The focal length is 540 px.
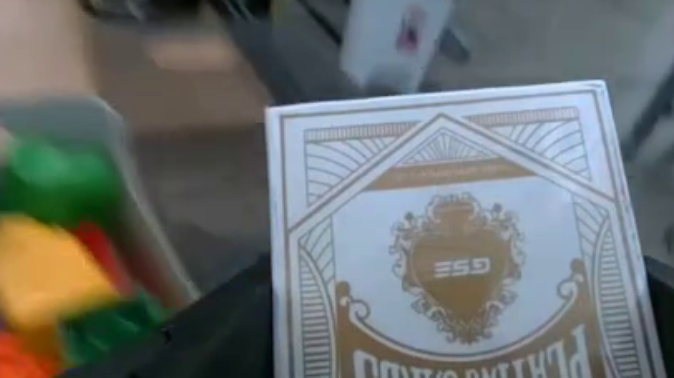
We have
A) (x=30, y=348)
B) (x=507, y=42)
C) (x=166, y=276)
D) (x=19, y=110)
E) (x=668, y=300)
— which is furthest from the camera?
(x=507, y=42)

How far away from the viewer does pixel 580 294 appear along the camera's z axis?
8.8cm

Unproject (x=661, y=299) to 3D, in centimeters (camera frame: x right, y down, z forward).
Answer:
(5.4, 1.8, 8.3)

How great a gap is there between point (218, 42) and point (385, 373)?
1.530ft

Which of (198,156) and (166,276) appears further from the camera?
(198,156)

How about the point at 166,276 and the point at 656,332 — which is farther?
the point at 166,276

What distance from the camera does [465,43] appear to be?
2.95 meters

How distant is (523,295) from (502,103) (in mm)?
38

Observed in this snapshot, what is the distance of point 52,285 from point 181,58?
0.999 feet

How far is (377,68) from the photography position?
2161 millimetres

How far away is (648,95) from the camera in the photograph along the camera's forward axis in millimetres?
3026

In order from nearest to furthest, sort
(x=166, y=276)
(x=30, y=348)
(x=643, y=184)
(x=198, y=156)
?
(x=30, y=348), (x=166, y=276), (x=198, y=156), (x=643, y=184)

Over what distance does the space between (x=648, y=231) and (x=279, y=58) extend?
6.451ft

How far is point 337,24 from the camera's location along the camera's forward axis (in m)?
2.60

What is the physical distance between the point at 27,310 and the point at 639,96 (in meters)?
3.41

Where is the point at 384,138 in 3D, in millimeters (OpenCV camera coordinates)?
(9, -10, 103)

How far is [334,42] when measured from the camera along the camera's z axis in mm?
2473

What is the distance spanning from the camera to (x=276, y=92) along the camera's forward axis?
443 millimetres

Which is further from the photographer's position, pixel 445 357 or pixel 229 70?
pixel 229 70

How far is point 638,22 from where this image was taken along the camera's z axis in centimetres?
414.6

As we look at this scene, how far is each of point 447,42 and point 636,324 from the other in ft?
9.89

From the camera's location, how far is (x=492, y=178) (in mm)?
98

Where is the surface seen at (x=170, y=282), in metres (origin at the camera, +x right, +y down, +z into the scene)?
(-0.069, 0.039, 0.235)
